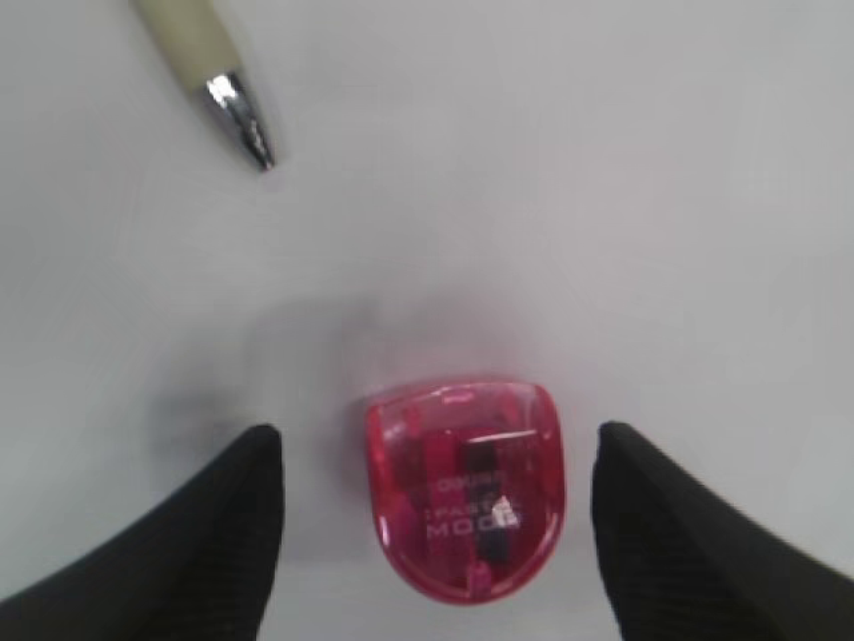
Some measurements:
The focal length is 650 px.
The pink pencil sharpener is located 0.7 centimetres from the end effector's fingertips.
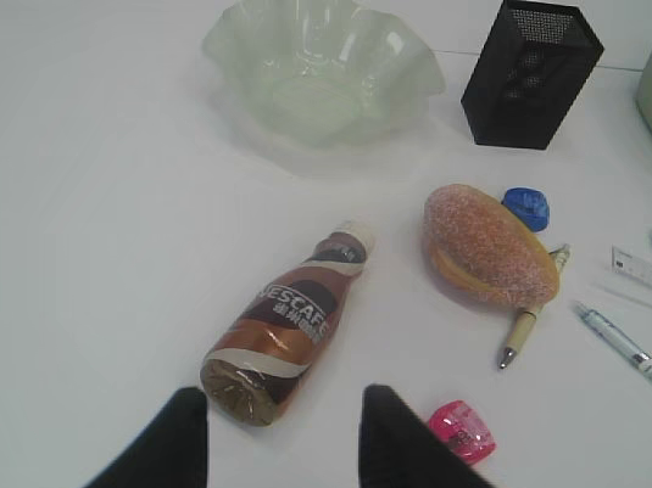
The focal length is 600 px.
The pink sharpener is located 28.0 centimetres from the end effector's fingertips.
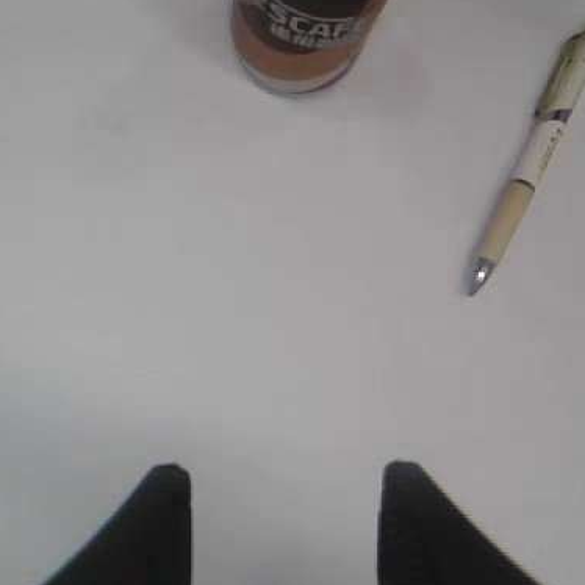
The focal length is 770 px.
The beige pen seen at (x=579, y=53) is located 30.4 centimetres from the end effector's fingertips.
